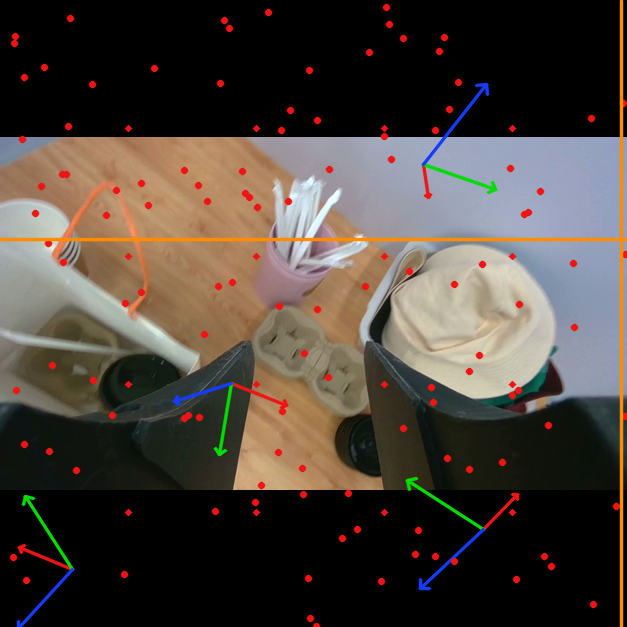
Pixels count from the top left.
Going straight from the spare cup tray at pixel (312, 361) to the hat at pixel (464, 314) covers 23.7 cm.
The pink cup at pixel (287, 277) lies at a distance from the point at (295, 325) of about 10.4 cm.
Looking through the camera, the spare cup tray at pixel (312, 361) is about 50.4 cm away.
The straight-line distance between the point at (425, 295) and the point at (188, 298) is 39.2 cm.
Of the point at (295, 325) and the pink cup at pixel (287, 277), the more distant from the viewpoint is the point at (295, 325).
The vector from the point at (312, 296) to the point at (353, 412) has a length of 23.3 cm.
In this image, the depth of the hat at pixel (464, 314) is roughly 45.8 cm.
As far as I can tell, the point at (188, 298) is 54.2 cm from the camera.
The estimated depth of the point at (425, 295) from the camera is 48.2 cm.
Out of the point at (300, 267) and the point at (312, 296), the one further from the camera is the point at (312, 296).
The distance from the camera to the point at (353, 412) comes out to 49.7 cm.
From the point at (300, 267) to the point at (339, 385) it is 21.4 cm.
